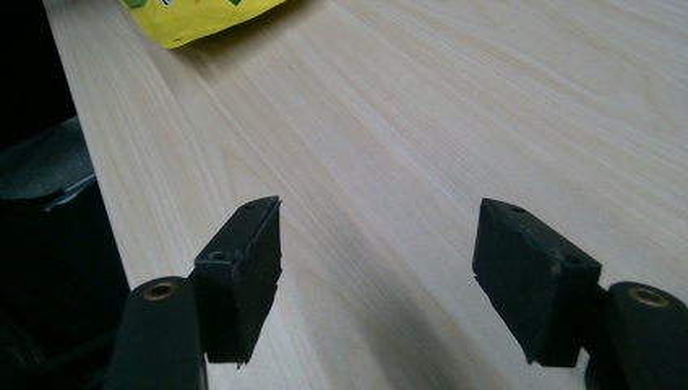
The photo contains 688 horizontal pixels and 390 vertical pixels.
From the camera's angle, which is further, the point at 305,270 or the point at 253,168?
the point at 253,168

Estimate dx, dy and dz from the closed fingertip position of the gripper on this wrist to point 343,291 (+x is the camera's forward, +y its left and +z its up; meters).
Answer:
(0.030, 0.009, -0.032)

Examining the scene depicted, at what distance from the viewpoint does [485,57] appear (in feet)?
0.627

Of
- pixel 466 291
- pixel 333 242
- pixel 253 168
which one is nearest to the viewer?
pixel 466 291

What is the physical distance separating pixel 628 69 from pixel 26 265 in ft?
1.402

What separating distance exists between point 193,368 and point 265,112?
0.561 feet

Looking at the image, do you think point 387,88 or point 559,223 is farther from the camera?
point 387,88

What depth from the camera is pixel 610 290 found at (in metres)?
0.065

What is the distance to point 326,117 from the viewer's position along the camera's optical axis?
19.2cm

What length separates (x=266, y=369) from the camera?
0.132m

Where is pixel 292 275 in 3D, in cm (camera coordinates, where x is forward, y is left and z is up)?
(14.9, 2.1, -3.4)

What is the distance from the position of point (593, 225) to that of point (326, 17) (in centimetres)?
20.0

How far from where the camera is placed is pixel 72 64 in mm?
270

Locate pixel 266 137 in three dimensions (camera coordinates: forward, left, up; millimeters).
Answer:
(193, 42, 31)

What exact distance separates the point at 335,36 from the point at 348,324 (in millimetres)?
177

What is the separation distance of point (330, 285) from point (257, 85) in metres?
0.136

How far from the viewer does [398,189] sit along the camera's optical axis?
161 millimetres

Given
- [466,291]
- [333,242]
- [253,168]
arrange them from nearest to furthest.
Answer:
[466,291]
[333,242]
[253,168]

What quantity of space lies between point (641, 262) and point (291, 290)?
0.431ft

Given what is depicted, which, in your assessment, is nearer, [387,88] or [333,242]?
[333,242]

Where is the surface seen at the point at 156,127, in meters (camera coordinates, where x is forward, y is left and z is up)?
(0.215, 0.114, 0.041)

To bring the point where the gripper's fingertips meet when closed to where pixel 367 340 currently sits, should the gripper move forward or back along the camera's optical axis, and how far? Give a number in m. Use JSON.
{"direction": "forward", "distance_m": 0.018}

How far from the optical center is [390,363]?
0.126 metres

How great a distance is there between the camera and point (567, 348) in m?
0.070

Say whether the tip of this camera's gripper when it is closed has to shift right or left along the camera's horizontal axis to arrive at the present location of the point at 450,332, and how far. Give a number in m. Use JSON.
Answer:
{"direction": "right", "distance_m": 0.030}

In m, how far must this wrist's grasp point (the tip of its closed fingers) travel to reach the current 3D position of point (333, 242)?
0.046

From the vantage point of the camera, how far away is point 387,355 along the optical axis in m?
0.127
